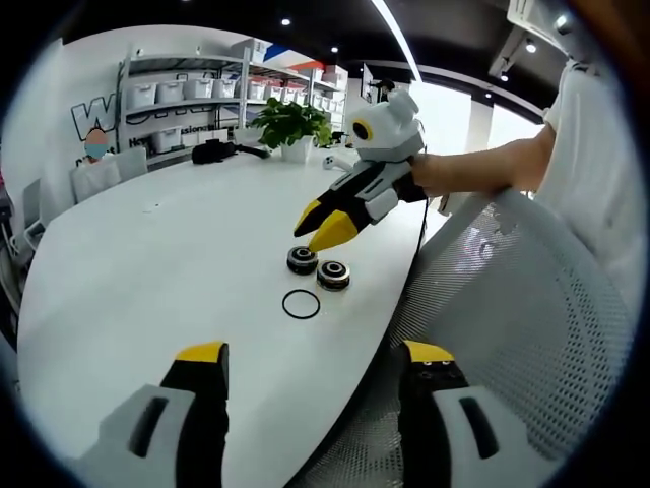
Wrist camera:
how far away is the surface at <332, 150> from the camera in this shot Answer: 135.3 cm
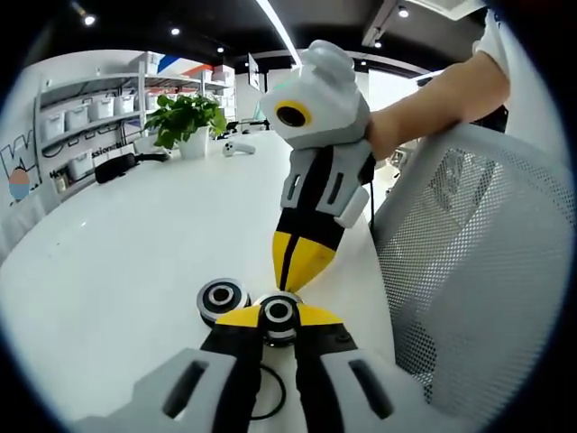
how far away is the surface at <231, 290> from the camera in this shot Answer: 13.6 cm
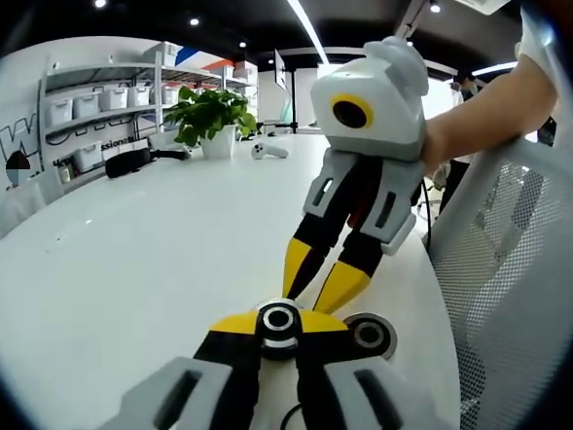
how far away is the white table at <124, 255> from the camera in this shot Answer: 19.9 cm
